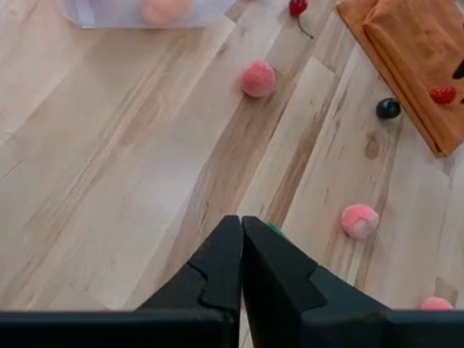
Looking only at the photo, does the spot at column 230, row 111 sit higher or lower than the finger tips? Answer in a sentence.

In the photo, the spot at column 230, row 111 appears higher than the finger tips.

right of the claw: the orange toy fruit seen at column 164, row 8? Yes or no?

No.

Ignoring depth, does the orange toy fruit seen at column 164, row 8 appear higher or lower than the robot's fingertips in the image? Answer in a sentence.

The orange toy fruit seen at column 164, row 8 is higher in the image.

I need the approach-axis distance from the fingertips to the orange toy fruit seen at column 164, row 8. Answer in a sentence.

The forward offset of the orange toy fruit seen at column 164, row 8 from the gripper's fingertips along the approach axis is 0.251 m.

